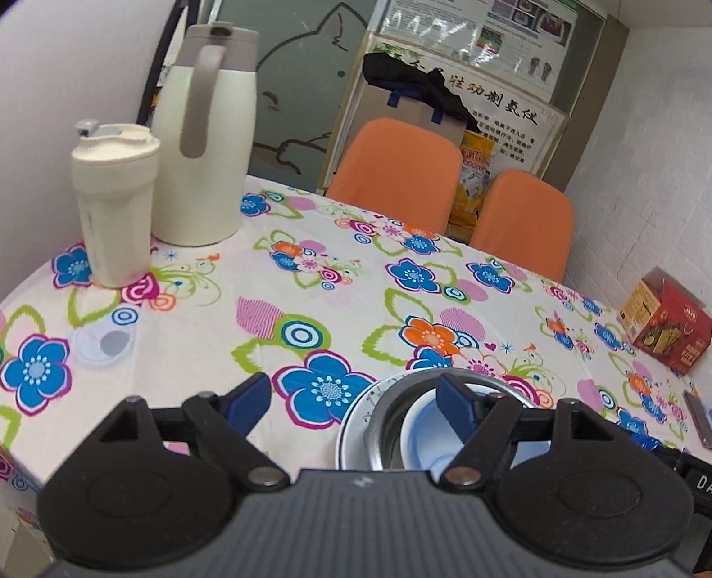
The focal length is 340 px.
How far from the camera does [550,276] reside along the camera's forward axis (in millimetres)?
1015

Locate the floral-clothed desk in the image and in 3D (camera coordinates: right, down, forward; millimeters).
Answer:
(356, 304), at (0, 17, 370)

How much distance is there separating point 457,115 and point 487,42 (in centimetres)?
42.6

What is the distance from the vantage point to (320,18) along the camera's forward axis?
1116mm

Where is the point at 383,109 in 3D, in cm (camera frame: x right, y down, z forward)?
(9.9, -67.2, 112.1)

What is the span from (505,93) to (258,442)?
4.950 ft

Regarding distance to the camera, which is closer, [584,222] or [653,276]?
[653,276]

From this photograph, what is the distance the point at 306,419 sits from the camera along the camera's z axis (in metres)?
0.236

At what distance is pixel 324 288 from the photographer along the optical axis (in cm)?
37.6

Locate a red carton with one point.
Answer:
(666, 332)

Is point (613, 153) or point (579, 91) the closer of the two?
point (613, 153)

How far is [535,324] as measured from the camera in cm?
45.4

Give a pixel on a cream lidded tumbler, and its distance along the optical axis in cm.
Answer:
(114,204), 22.2 cm

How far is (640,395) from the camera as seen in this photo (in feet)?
1.240

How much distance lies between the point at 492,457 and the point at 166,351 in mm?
257

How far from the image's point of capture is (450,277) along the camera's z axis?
49.0 cm

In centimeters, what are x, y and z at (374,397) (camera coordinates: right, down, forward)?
(1.1, 6.9, 20.7)

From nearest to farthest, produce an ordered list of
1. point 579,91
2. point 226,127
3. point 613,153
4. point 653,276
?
point 226,127, point 653,276, point 613,153, point 579,91

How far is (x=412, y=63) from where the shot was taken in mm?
1161

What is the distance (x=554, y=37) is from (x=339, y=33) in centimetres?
94.6
